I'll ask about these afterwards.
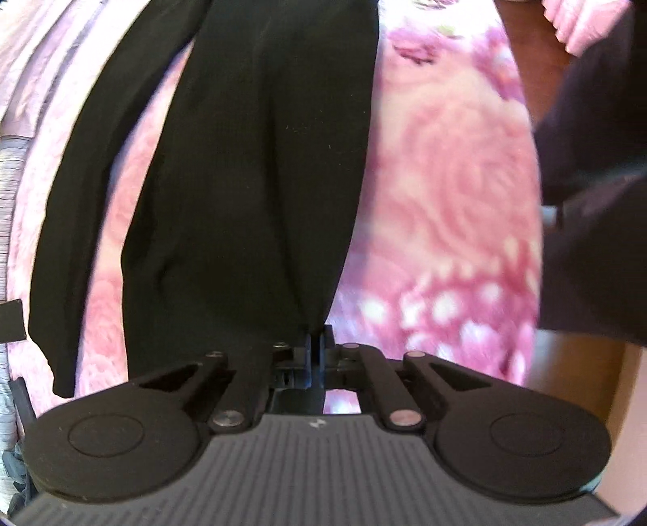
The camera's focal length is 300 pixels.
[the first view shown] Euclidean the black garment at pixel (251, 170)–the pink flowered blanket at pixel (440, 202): 5 inches
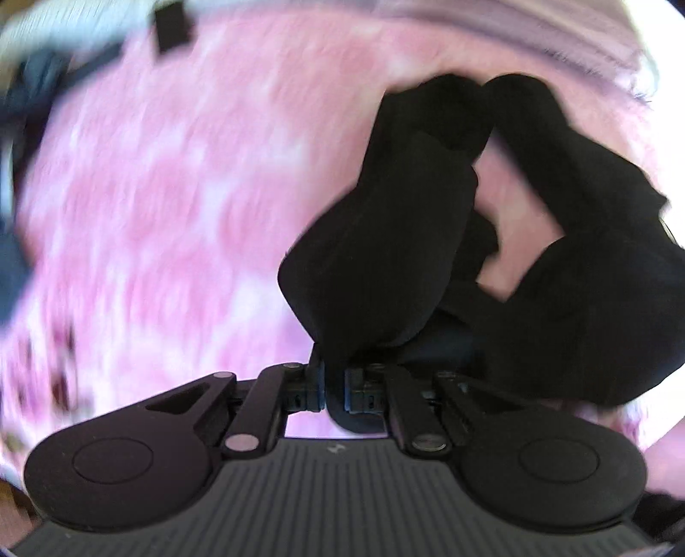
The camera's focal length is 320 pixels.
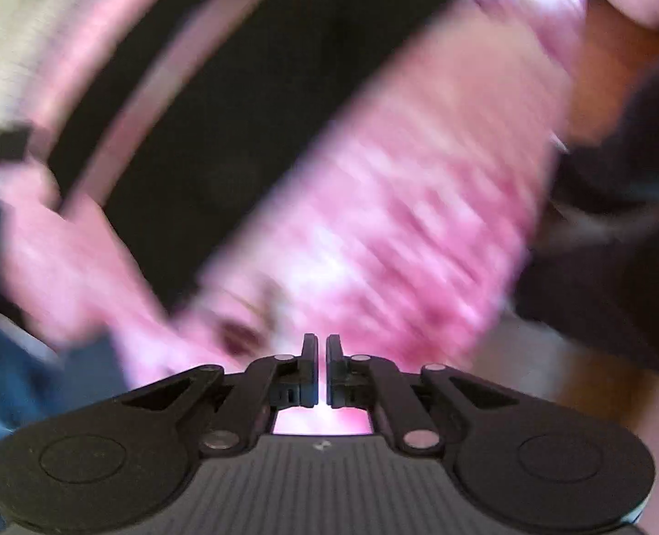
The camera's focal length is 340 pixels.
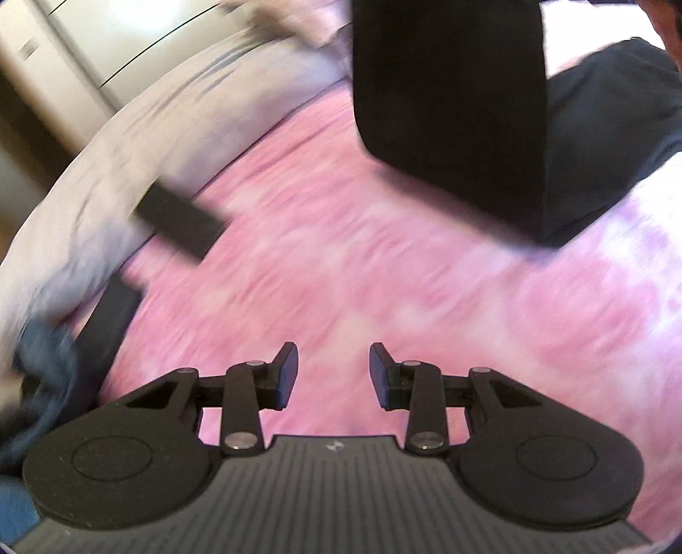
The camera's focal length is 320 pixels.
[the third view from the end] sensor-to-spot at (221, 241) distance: 13 inches
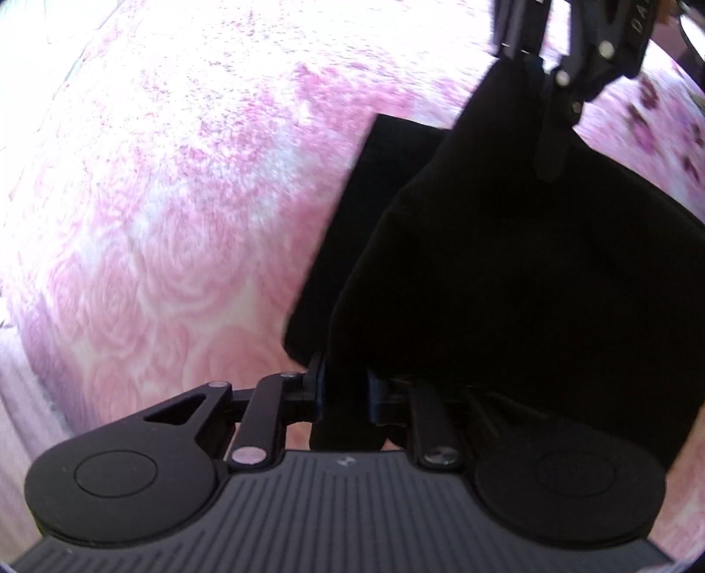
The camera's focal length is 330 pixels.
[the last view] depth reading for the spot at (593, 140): 7 inches
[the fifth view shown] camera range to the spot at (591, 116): 7 inches
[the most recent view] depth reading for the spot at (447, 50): 8 inches
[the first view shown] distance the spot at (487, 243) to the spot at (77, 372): 17 inches
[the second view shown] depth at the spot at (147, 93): 15 inches
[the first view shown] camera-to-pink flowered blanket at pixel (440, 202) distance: 7 inches
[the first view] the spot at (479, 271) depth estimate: 7 inches
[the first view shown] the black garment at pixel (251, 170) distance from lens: 7 inches
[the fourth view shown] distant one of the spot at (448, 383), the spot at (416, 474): The spot at (448, 383)
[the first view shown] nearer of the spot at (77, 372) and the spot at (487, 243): The spot at (487, 243)
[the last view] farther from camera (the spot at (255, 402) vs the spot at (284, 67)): The spot at (284, 67)
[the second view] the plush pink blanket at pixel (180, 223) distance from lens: 13 inches
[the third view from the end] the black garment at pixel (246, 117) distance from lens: 10 inches
